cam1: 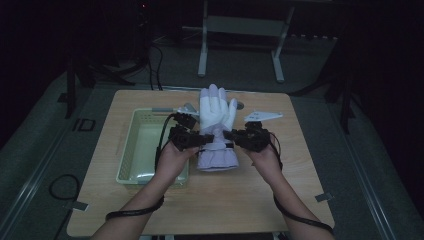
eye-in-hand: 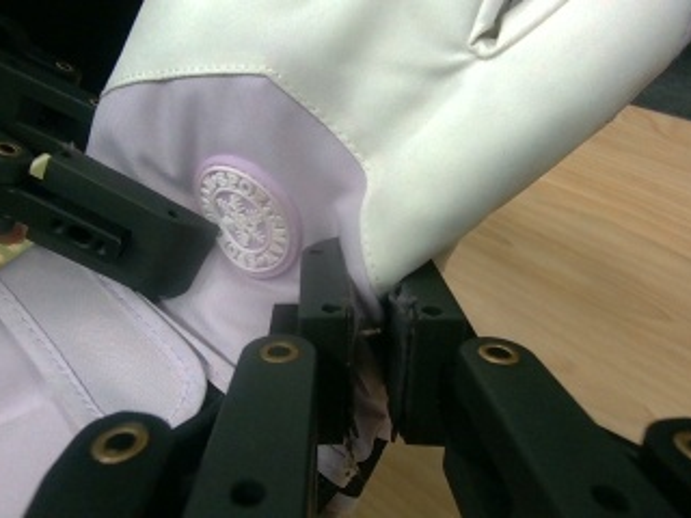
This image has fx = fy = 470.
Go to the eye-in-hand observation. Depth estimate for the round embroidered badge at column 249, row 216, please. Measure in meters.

Roughly 0.102 m from the viewpoint.

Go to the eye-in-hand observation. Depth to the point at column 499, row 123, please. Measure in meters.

Maybe 0.080 m.

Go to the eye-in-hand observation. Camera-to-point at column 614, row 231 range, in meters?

The depth is 0.323 m.

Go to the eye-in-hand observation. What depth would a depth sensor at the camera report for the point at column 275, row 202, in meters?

The camera is 0.097 m from the point at column 275, row 202.

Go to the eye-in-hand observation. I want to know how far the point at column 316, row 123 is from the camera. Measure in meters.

Estimated at 0.090 m.

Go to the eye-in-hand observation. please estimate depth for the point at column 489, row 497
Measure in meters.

0.069 m.

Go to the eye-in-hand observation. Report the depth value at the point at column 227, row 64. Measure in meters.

About 0.086 m from the camera.

